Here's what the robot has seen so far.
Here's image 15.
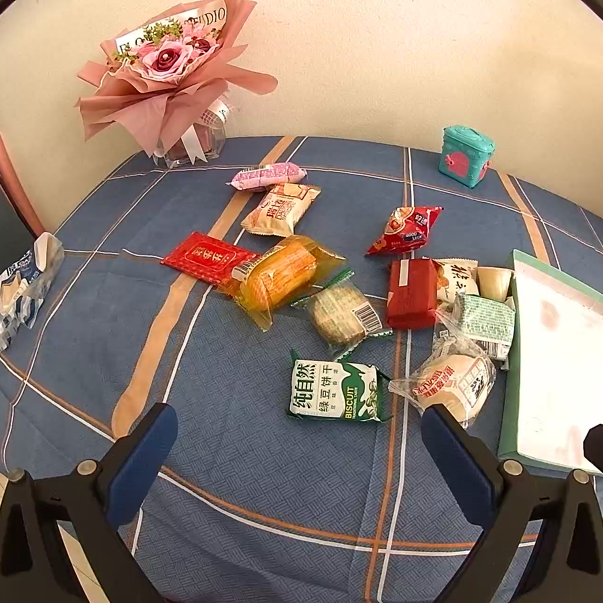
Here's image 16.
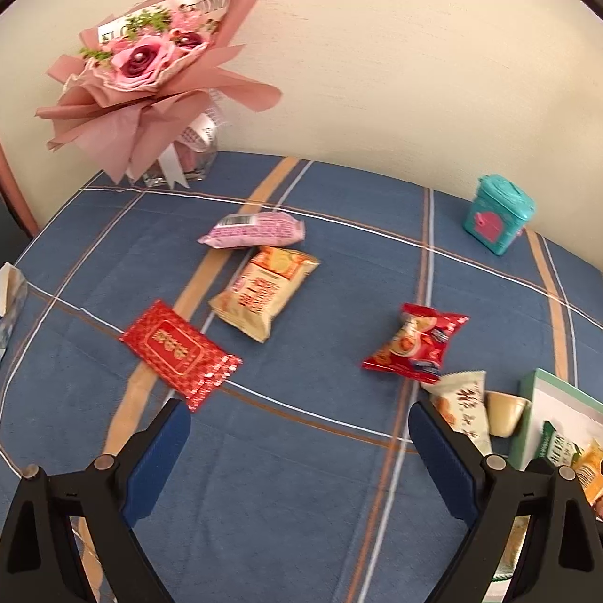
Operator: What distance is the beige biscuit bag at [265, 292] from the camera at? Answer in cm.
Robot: 24.3 cm
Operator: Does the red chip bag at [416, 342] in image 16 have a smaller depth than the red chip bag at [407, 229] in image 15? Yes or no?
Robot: Yes
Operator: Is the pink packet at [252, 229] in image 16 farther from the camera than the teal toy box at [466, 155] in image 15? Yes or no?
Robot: No
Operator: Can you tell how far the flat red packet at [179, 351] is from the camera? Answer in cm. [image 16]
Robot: 23.9 cm
